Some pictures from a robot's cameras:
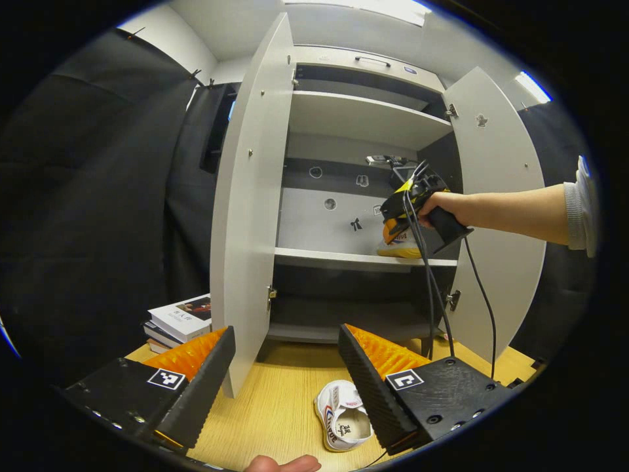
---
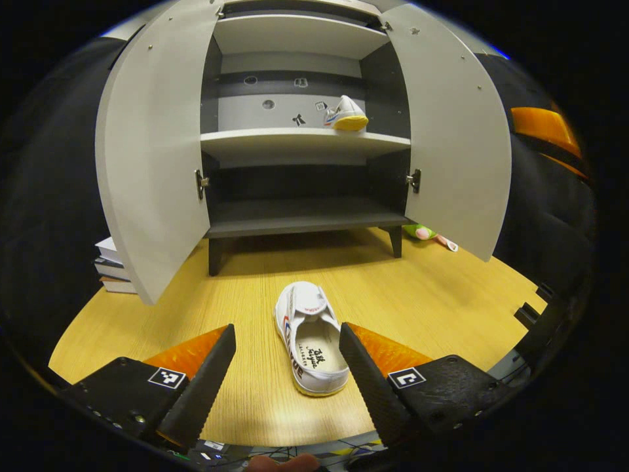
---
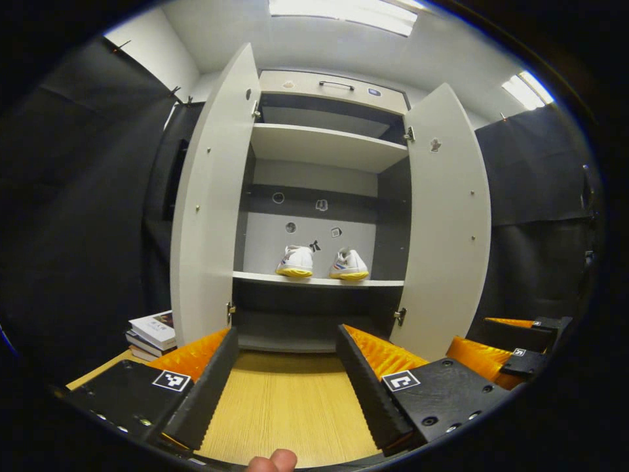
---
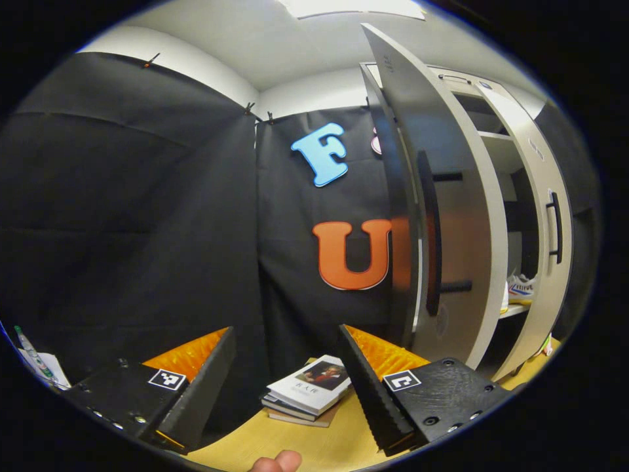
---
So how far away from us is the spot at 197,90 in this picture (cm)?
63.7 cm.
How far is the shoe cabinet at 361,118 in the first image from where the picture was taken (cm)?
54.4 cm.
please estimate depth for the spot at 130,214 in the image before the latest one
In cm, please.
68.6 cm.
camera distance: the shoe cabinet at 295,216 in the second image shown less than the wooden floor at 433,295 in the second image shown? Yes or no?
No.
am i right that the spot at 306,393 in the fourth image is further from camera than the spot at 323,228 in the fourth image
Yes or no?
No.
